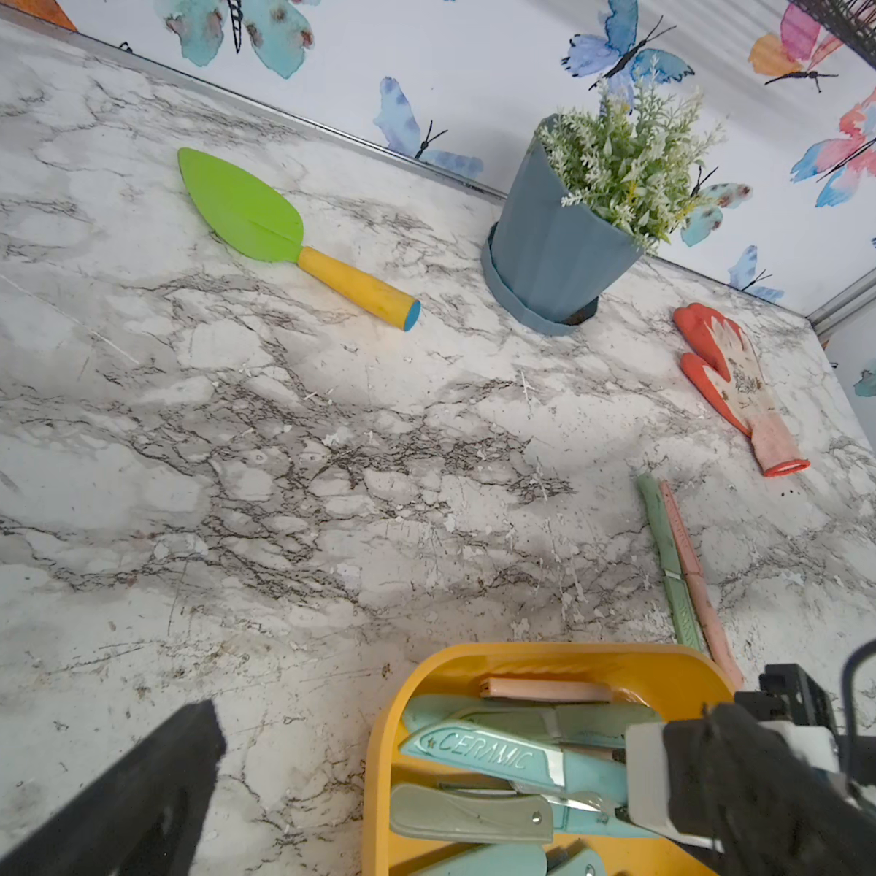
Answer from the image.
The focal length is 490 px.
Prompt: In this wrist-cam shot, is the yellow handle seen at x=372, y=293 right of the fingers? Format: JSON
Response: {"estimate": false}

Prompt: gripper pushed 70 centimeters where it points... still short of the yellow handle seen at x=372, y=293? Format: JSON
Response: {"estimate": false}

